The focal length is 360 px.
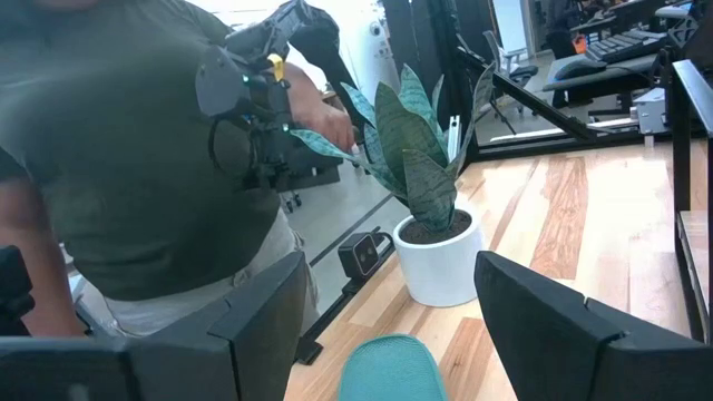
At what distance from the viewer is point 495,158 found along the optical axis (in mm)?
774

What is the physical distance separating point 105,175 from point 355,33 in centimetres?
371.4

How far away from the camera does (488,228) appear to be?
0.510 meters

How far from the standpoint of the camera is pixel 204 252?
1.573 ft

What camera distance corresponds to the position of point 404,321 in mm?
380

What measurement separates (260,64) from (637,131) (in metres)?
0.641

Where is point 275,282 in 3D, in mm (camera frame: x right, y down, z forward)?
(-18, 18, 81)

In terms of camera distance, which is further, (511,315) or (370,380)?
(370,380)

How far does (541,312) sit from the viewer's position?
73 millimetres

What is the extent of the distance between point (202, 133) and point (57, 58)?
157 mm

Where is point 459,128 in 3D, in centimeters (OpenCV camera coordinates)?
(21.6, -15.6, 76.6)

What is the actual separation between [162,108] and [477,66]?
22.45 inches

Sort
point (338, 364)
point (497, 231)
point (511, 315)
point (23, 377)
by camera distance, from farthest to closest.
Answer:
point (497, 231) > point (338, 364) > point (511, 315) > point (23, 377)

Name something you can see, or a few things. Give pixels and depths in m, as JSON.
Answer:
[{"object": "person", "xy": [135, 167], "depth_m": 0.410}]

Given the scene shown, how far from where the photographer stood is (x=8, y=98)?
35.8 cm

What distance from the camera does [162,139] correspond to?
0.421 meters

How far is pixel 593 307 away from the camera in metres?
0.070

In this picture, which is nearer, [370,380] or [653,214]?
[370,380]
